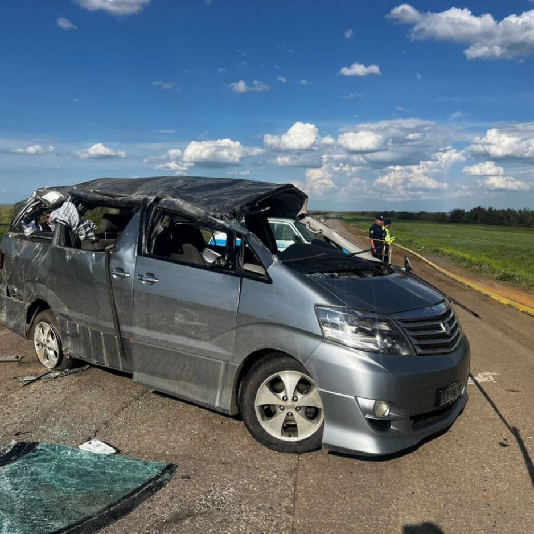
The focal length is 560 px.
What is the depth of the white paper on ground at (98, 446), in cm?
427.3
